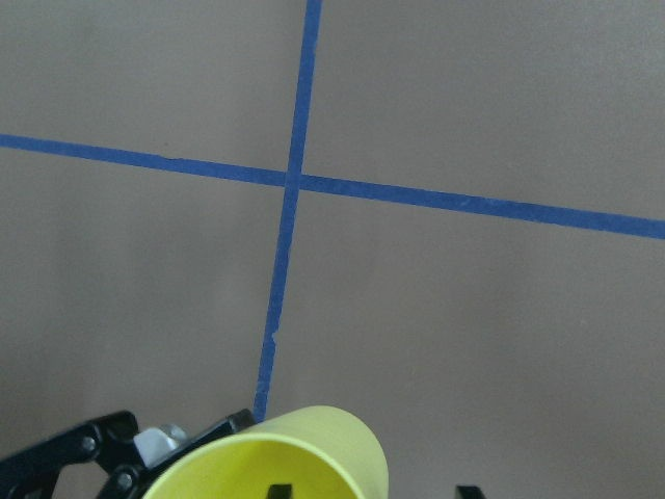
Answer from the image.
- line length point (496, 109) to point (517, 360) (centimeters): 15
- measured distance point (503, 288) to point (255, 200) (centimeters): 17
- depth to point (496, 109) (centimeters): 28
- point (517, 360) depth (from camera) (centimeters): 28
